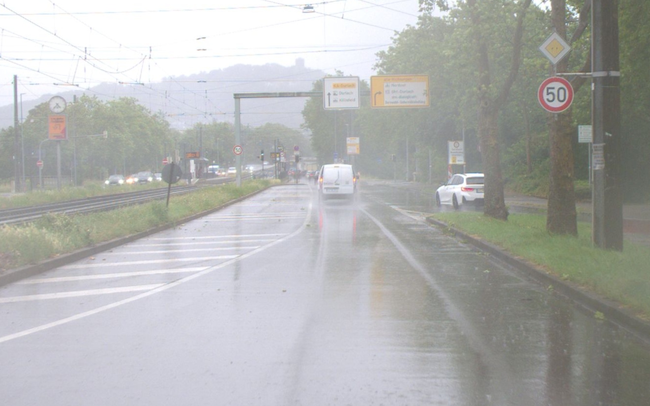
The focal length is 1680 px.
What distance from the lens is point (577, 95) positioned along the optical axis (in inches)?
1101

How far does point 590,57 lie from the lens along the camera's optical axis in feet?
91.6

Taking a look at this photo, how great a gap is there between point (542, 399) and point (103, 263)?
764cm

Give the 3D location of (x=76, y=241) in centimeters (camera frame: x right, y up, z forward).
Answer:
(-407, -63, 2777)

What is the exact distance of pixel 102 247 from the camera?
29.1 meters

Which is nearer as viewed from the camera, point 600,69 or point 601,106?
point 601,106

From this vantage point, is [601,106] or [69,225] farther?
[69,225]

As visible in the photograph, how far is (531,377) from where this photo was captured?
28.0 m

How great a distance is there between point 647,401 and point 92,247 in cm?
964

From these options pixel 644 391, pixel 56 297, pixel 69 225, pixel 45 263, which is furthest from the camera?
pixel 69 225

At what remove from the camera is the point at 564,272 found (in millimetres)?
22667

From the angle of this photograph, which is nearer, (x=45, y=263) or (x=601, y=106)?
(x=45, y=263)

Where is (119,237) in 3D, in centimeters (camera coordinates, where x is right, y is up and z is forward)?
(-392, -65, 3224)

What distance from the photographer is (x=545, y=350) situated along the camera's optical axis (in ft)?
92.0

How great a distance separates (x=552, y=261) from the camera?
963 inches

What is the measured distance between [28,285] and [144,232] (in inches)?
554

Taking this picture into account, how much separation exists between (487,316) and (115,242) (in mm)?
7483

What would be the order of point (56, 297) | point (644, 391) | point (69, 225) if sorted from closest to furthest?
point (56, 297) → point (644, 391) → point (69, 225)

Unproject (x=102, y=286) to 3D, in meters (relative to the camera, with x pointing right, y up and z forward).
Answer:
(-2.85, -1.06, 21.67)

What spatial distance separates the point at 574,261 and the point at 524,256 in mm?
4447

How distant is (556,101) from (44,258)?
9046 mm

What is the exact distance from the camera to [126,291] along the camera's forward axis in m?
20.7

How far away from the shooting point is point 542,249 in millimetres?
26570
